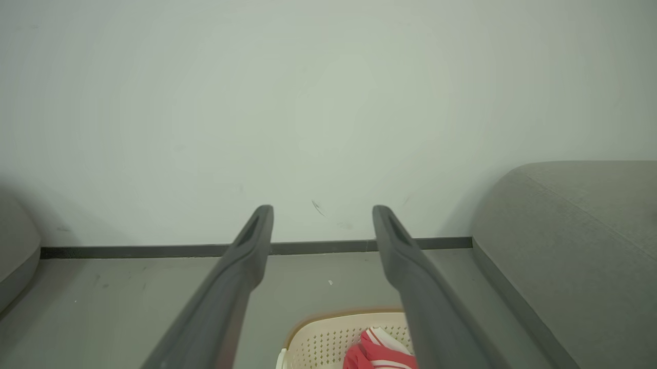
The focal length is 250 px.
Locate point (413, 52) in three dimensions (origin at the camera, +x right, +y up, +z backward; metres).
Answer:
(0.171, 0.290, -0.491)

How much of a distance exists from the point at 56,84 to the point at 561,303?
1.08m

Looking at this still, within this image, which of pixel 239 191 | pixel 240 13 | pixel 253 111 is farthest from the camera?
pixel 239 191

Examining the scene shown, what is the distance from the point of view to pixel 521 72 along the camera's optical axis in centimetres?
51.4

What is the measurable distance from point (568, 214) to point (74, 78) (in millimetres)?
1033

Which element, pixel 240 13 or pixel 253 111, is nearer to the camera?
pixel 240 13

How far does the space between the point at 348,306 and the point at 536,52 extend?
69.9 centimetres

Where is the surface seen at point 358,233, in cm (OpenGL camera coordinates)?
(8.9, -11.2, -75.2)

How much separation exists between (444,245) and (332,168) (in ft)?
1.47

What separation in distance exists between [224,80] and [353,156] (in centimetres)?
32.6

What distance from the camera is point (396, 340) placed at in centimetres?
45.8

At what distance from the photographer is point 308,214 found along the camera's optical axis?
70.9 cm

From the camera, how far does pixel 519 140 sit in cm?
59.1

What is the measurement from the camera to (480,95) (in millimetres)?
536

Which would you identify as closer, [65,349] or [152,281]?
[65,349]

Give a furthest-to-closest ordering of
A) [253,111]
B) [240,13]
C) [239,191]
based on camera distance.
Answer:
[239,191] → [253,111] → [240,13]

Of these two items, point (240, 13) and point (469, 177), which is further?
point (469, 177)

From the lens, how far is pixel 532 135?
0.58 m

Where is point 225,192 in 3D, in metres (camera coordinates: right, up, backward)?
(-0.272, 0.010, -0.656)

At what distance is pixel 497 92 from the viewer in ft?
1.75

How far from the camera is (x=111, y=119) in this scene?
21.04 inches

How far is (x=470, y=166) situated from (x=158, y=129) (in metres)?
0.76

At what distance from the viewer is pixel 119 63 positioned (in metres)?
0.48
